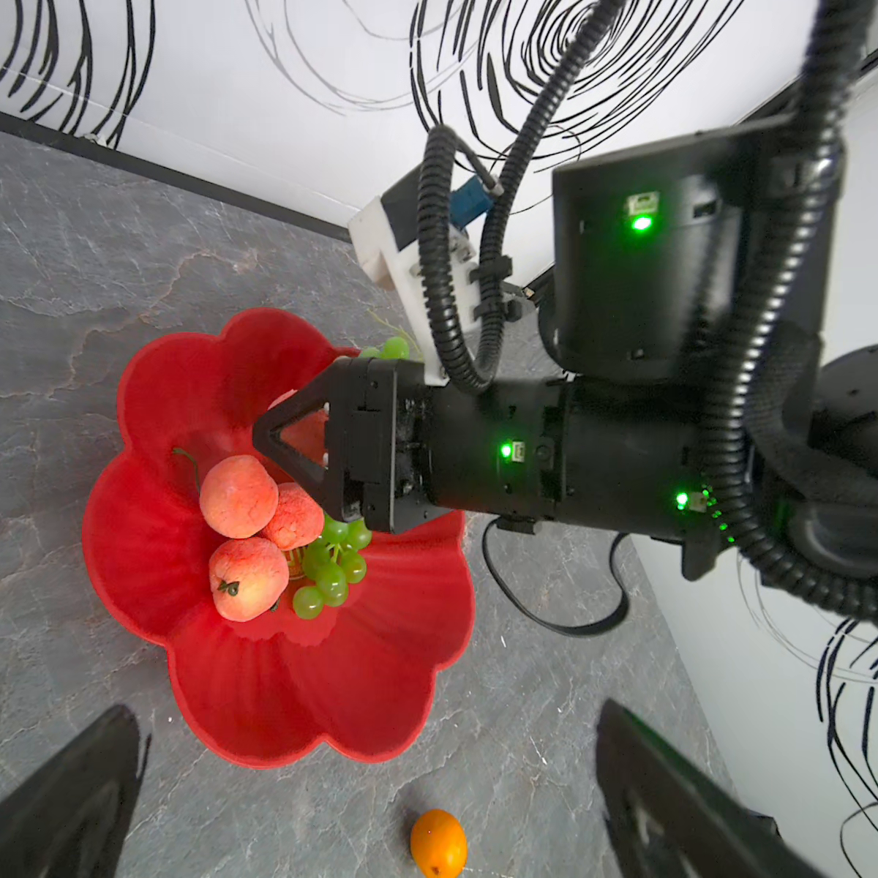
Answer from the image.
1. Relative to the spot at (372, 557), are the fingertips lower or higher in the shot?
In the shot, the fingertips appear lower than the spot at (372, 557).
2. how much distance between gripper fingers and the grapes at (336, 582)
About 207 millimeters straight-line.
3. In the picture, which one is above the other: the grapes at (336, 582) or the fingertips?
The grapes at (336, 582) appears above the fingertips in the picture.
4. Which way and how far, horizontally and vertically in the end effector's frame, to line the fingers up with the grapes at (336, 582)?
The gripper should go 19 millimeters left and 118 millimeters down.
